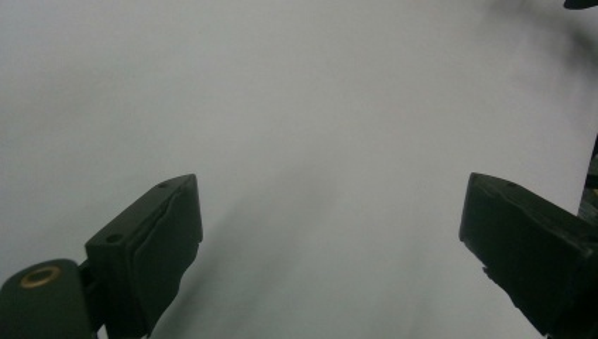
### So how far is the surface at 206,245 from the surface at 435,143? Report lengths in centimetres.
15.2 centimeters

### How far is the surface at 499,281 from where the picture was taken? Report lengths in centimetres.
7.7 centimeters

### Given 20 centimeters, is the surface at 206,245 nearer the camera than that? Return a boolean.
true

